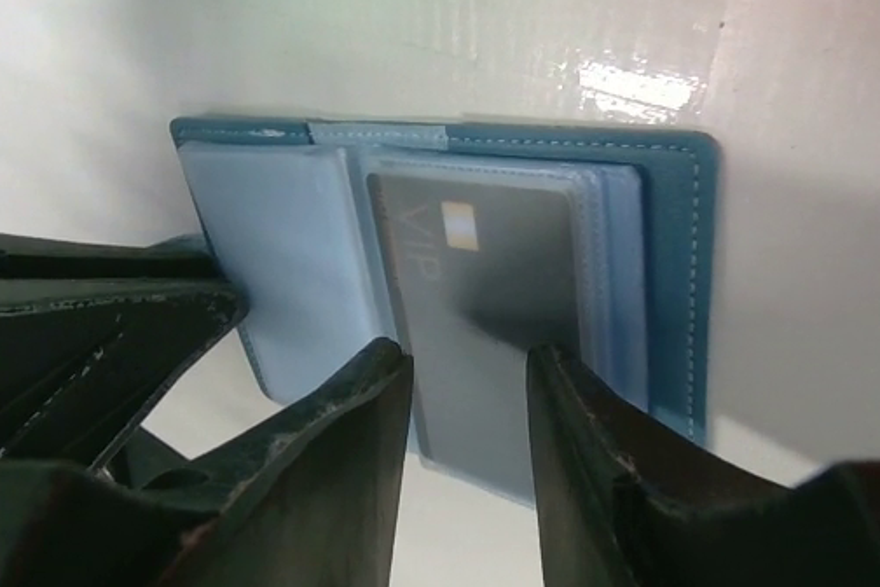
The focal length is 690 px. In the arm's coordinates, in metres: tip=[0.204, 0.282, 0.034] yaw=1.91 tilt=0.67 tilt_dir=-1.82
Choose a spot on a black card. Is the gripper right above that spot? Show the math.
Black card: at (477, 255)
Going straight down, the gripper lands at: (500, 323)
Gap right in the image ≈ -0.006 m
Gap up in the image ≈ 0.016 m
Image right, in the arm's axes = (cos(yaw), sin(yaw)) = (cos(1.91), sin(1.91)) = (-0.333, 0.943)
Image up, in the arm's axes = (-sin(yaw), cos(yaw)) = (-0.943, -0.333)
Move = gap right × image right + gap up × image up = -0.006 × (-0.333, 0.943) + 0.016 × (-0.943, -0.333) = (-0.013, -0.011) m
Goal = tip + move = (0.204, 0.282) + (-0.013, -0.011) = (0.191, 0.271) m
Distance to move = √((-0.013)² + (-0.011)²) = 0.017 m
Lined up (within 0.02 m)? 0.017 < 0.02, so yes
